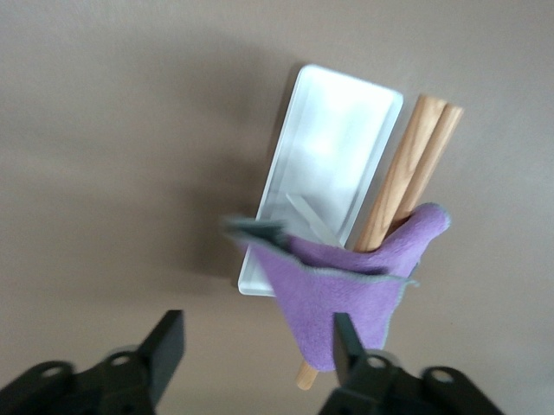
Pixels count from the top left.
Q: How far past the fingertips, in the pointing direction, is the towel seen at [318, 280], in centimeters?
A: About 6.2 cm, forward only.
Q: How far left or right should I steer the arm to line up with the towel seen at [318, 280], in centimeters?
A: Around 3.6 cm right.
